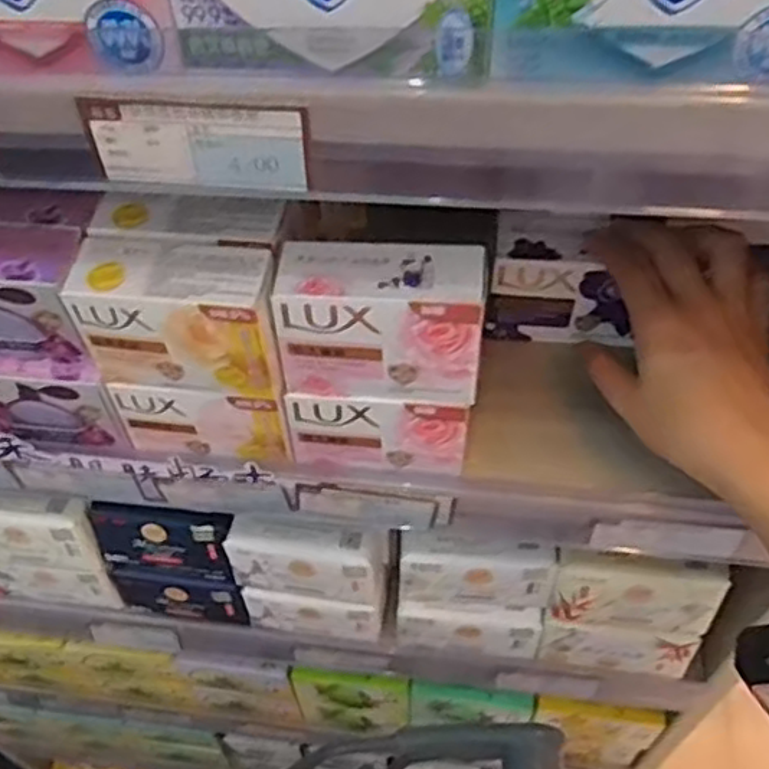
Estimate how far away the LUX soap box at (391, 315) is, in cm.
37.8
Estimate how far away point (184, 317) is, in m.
0.375
